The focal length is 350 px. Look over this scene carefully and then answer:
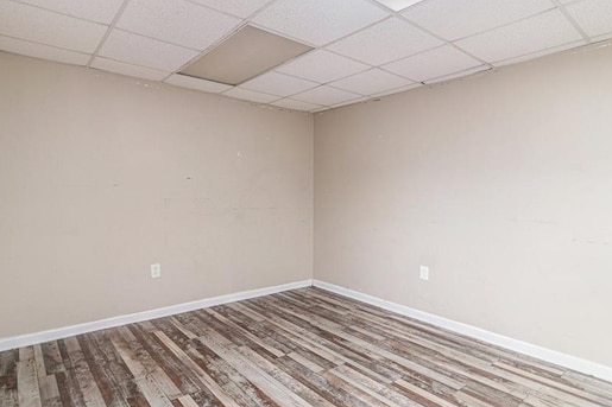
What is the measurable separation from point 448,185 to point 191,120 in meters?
2.65

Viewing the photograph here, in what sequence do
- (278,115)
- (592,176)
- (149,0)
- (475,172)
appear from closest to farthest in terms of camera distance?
(149,0) < (592,176) < (475,172) < (278,115)

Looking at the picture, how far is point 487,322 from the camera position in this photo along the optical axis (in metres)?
3.11

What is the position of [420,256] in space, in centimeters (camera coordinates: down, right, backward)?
(53, 113, -360)

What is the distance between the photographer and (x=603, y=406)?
221 centimetres

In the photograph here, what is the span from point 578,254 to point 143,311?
3681 millimetres

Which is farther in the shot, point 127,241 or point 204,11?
point 127,241

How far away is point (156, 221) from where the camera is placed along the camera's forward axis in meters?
3.46

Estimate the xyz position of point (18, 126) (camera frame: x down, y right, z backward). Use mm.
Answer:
(-614, -2283, -2726)

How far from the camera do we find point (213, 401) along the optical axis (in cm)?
215

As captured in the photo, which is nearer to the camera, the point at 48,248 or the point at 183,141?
the point at 48,248

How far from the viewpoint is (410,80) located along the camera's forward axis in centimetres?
329

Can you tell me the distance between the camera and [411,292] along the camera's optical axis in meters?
3.66

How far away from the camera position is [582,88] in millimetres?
2573

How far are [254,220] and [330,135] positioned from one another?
1444 millimetres

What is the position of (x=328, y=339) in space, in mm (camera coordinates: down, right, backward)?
(1169, 189, -3082)

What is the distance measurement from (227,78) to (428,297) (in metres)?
2.85

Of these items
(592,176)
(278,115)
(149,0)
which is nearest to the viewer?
(149,0)

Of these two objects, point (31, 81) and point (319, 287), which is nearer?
point (31, 81)

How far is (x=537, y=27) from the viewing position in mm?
2244

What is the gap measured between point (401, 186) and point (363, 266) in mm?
1042

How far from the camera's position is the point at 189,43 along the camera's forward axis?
2.47m

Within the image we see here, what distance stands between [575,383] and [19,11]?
4.22 m
